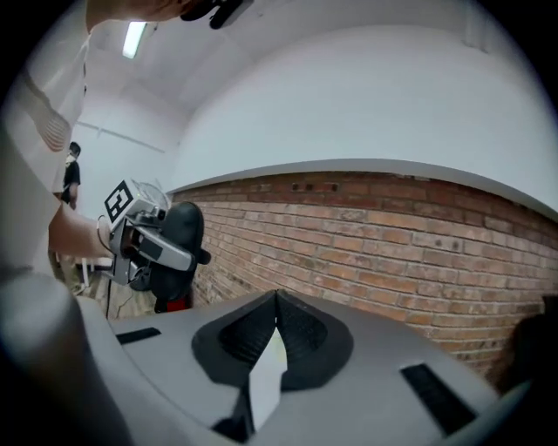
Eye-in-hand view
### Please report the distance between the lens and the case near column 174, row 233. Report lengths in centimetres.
17.1

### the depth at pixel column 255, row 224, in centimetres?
76.9

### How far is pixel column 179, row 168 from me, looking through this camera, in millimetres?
1461

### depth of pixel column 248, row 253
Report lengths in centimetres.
76.5

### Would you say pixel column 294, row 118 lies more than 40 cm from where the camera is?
yep

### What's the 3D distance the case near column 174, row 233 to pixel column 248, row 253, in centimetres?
61.5

